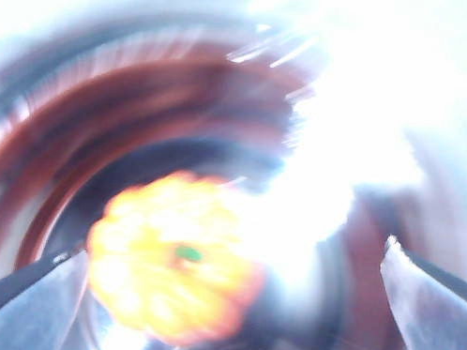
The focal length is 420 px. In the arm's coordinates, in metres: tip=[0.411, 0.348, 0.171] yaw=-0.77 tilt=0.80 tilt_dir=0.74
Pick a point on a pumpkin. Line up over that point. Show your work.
Pumpkin: pixel (171, 276)
Going straight down, the gripper lands at: (224, 289)
Offset right in the picture: about -0.025 m
Offset up in the picture: about 0.006 m
Picture right, in the arm's axes = (cos(yaw), sin(yaw)) = (cos(-0.77), sin(-0.77)) = (0.718, -0.696)
Picture up, in the arm's axes = (-sin(yaw), cos(yaw)) = (0.696, 0.718)
Move = offset right * picture right + offset up * picture up = -0.025 * (0.718, -0.696) + 0.006 * (0.696, 0.718) = (-0.014, 0.022) m
Goal = tip + move = (0.411, 0.348) + (-0.014, 0.022) = (0.397, 0.370) m
Length of the move = sqrt((-0.014)^2 + 0.022^2) = 0.026 m
Lined up before moving (within 0.02 m)? 0.026 >= 0.02, so no
